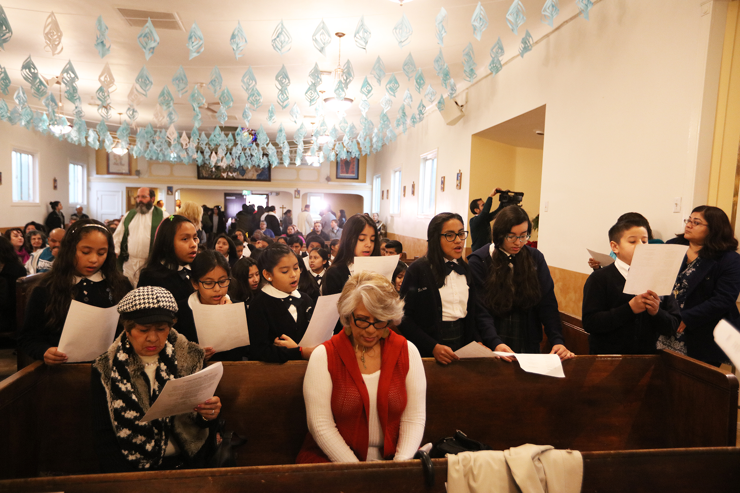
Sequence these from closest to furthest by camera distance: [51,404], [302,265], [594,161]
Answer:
[51,404] < [302,265] < [594,161]

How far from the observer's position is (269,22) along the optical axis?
547cm

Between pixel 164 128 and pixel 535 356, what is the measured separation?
42.7ft

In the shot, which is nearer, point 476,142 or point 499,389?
point 499,389

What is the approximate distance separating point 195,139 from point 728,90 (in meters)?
8.03

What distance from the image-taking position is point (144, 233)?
3.94 m

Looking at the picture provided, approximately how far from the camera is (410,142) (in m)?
11.3

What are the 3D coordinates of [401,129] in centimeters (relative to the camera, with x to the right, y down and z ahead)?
(65, -240, 955)

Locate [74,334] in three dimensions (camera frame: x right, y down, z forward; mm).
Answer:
(-1171, 347, 1850)

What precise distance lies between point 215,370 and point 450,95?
15.6ft

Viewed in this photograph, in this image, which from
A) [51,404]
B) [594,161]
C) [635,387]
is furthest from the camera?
[594,161]

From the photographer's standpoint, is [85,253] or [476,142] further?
[476,142]

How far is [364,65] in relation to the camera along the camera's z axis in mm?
6926

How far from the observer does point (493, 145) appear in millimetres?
7648

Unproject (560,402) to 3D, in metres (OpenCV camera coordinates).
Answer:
(0.94, 0.77, 2.29)

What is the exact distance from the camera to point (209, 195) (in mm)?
19375

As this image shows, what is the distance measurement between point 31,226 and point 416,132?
760 cm

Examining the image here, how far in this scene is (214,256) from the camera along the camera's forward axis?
7.80 feet

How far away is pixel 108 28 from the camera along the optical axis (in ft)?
19.2

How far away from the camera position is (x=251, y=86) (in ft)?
16.3

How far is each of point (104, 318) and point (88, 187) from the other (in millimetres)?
16115

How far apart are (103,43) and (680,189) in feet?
15.6

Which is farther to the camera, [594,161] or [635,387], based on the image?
[594,161]
